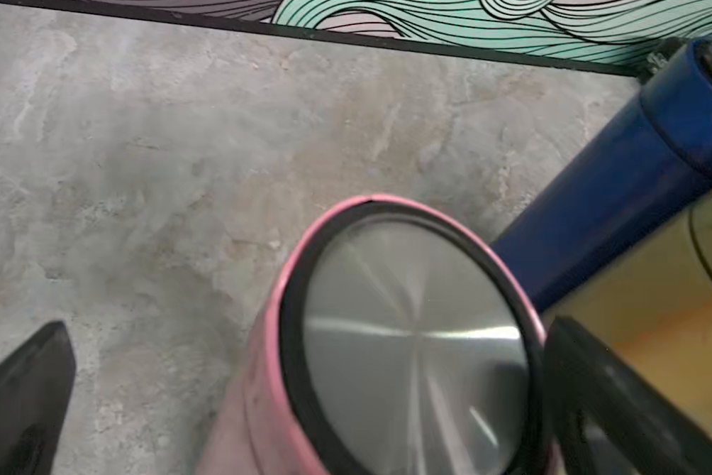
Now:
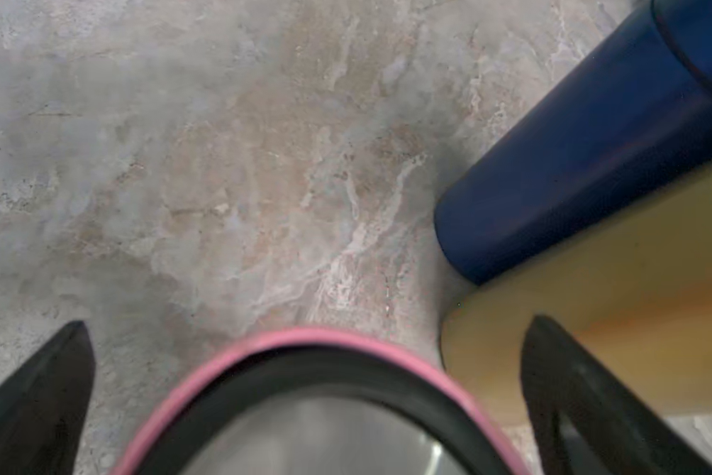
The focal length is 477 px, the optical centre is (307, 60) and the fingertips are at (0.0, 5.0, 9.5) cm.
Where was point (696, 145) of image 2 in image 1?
[676, 204]
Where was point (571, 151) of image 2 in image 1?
[581, 213]
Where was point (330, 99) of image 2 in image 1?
[373, 168]
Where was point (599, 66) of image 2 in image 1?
[603, 145]
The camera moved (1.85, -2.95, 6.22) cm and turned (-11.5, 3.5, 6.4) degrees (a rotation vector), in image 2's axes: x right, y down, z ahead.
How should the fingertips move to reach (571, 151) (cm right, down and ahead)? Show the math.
Same point in image 1: (581, 213)
Lens distortion: small, but non-square pixels can throw off triangulation
Depth by eye: about 20.7 cm
Right of the camera: about 11.5 cm
Down from the camera: about 3.7 cm
Offset = (right, down, depth) - fingertips = (11.5, 3.7, 20.7) - (0.0, 5.0, 9.5) = (11.5, -1.3, 11.2) cm
Is that point where the fingertips would close? no
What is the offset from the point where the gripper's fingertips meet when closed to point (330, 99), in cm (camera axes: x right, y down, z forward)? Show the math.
Same point in image 1: (373, 168)
Lens distortion: small, but non-square pixels can throw off triangulation
Depth by eye: about 36.0 cm
Right of the camera = (x - centre x) * depth / focal length = (330 - 307) * 36.0 / 477 = 1.7 cm
Down from the camera = (y - centre y) * depth / focal length = (99 - 60) * 36.0 / 477 = 2.9 cm
Offset = (right, down, depth) - fingertips = (1.7, 2.9, 36.0) - (0.0, 5.0, 9.5) = (1.7, -2.1, 26.5) cm
Is that point where the fingertips would close? no
